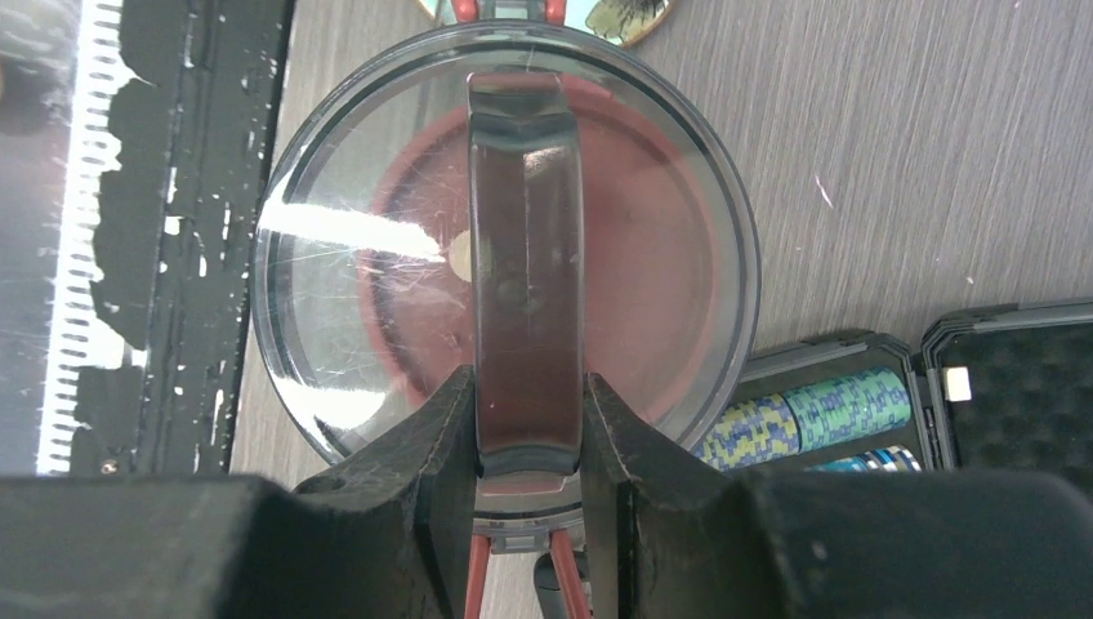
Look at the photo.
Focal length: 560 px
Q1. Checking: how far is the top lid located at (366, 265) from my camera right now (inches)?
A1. 6.0 inches

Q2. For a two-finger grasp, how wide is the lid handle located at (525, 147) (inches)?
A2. 0.9 inches

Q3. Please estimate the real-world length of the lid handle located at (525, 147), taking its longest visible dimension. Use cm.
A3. 9.3 centimeters

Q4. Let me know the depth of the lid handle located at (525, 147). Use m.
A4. 0.114 meters

